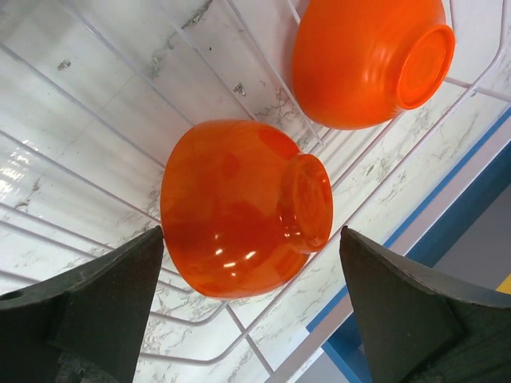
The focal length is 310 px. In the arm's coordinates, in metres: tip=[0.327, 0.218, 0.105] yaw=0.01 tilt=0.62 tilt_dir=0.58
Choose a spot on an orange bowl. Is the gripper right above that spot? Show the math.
Orange bowl: at (247, 209)
Spot straight below the gripper: (250, 235)
Error right in the image ≈ -0.007 m
Error up in the image ≈ 0.024 m
Image right, in the arm's axes = (cos(yaw), sin(yaw)) = (cos(0.01), sin(0.01)) = (1.000, 0.010)
Image up, in the arm's axes = (-sin(yaw), cos(yaw)) = (-0.010, 1.000)
Move = error right × image right + error up × image up = -0.007 × (1.000, 0.010) + 0.024 × (-0.010, 1.000) = (-0.007, 0.024) m
New position = tip + move = (0.327, 0.218) + (-0.007, 0.024) = (0.320, 0.242) m
Length of the move = √((-0.007)² + 0.024²) = 0.025 m
Lined up (within 0.02 m)? 0.025 ≥ 0.02, so no
